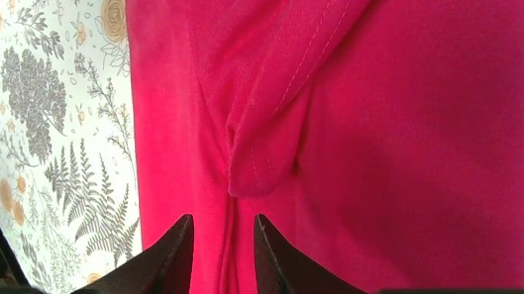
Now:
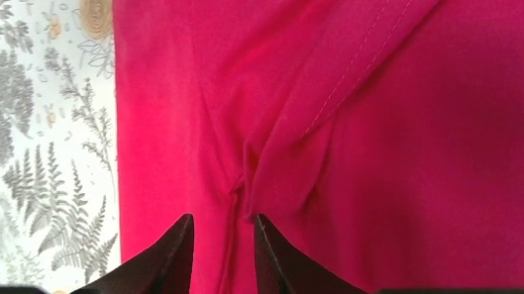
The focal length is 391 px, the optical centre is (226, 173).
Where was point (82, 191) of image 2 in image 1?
[109, 181]
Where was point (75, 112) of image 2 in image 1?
[100, 109]
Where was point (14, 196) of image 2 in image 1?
[54, 189]
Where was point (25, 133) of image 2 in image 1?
[61, 131]
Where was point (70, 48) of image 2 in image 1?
[94, 51]
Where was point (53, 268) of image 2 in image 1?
[88, 253]
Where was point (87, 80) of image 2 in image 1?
[109, 80]
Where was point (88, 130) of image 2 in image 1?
[112, 124]
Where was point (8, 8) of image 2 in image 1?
[43, 20]
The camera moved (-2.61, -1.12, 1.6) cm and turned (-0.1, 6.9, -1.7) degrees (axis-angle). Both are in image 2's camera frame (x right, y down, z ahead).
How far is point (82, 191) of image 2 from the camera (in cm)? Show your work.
Match in image 1: (109, 181)
Lens distortion: small
With the camera's turn undone = (109, 181) rotated by (0.1, -6.9, 1.7) degrees = (55, 176)
Shift in x = 55 - 82 = -27 px
Pixels from centre = 55 - 226 = -171 px
Depth = (focal length × move right - pixels from centre × move ahead) / shift = (391 × (-2.61) - (-171) × 1.6) / (-27) = (-1020.51 - (-273.6)) / (-27) = -746.91 / (-27) = 27.7 cm
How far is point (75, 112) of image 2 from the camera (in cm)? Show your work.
Match in image 1: (100, 109)
Lens distortion: small
With the camera's turn undone = (100, 109) rotated by (0.1, -6.9, 1.7) degrees = (48, 101)
Shift in x = 48 - 75 = -27 px
Pixels from centre = 48 - 226 = -178 px
Depth = (focal length × move right - pixels from centre × move ahead) / shift = (391 × (-2.61) - (-178) × 1.6) / (-27) = (-1020.51 - (-284.8)) / (-27) = -735.71 / (-27) = 27.2 cm
